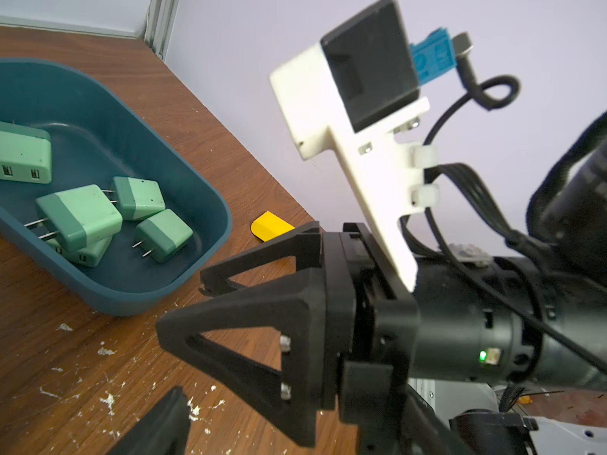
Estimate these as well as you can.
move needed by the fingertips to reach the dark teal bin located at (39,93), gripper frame left 0.250 m, up 0.102 m and forward 0.235 m
